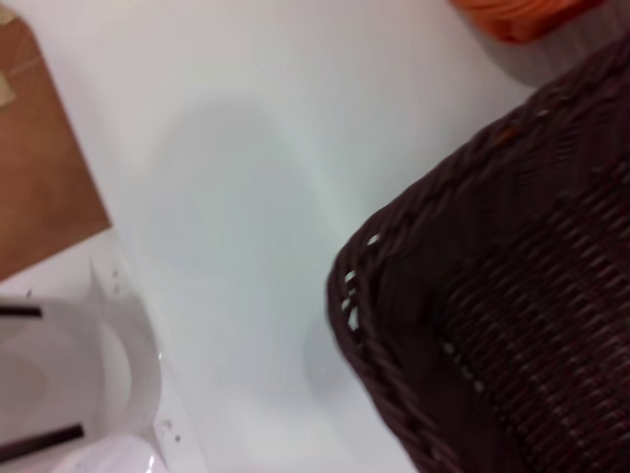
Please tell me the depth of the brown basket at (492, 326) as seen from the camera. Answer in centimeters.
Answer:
30.3 centimetres
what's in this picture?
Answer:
a dark woven basket sits on a white surface, with a bit of something orange at the top, a brown piece at the left and part of a clear and white object below it.
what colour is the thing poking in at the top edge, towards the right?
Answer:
it's orange.
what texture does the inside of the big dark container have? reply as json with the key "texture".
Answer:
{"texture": "woven"}
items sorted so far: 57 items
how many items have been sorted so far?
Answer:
57 items have been sorted so far.
